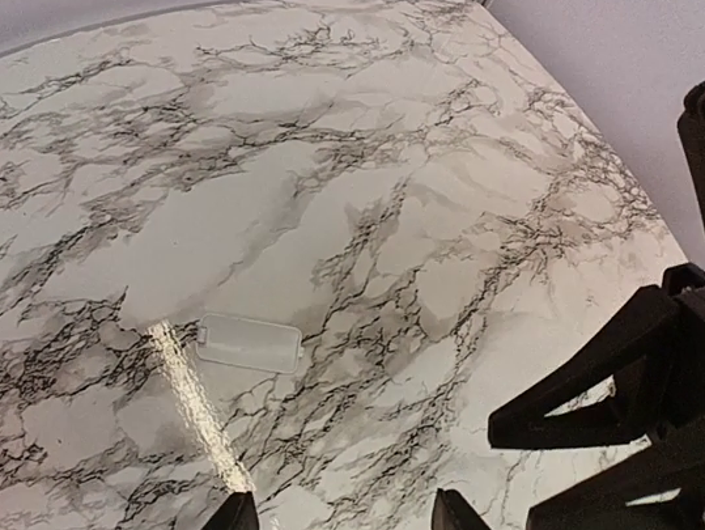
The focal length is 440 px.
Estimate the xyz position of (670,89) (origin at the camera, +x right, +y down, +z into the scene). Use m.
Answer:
(0.427, -0.239, 0.457)

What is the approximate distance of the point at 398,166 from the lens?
357 millimetres

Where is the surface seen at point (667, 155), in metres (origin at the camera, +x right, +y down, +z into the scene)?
(0.437, -0.156, 0.494)

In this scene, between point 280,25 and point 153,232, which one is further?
point 280,25

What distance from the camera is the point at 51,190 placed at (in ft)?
0.825

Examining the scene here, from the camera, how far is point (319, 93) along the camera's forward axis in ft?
1.216

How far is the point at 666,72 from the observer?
45.3 centimetres

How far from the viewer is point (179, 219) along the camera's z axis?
274 mm

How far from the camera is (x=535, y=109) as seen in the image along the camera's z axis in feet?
1.590

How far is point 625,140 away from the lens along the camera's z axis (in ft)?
1.777

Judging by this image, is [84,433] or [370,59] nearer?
[84,433]

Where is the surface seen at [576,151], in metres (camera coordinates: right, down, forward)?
(0.268, -0.138, 0.473)

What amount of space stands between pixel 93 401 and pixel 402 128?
1.058 feet

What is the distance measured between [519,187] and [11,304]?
0.424m

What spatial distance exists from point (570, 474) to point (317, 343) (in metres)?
0.216

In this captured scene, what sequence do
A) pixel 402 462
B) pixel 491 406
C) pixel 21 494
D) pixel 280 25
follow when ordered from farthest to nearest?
pixel 280 25 → pixel 491 406 → pixel 402 462 → pixel 21 494

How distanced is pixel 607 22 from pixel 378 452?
0.624m

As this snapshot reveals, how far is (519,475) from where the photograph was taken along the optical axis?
0.873ft

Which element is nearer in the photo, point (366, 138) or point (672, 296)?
point (672, 296)

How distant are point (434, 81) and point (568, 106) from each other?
0.733ft

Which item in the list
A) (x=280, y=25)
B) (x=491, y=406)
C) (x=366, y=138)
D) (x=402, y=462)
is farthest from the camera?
(x=280, y=25)

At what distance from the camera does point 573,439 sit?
145mm

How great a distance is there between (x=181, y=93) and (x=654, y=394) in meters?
0.369
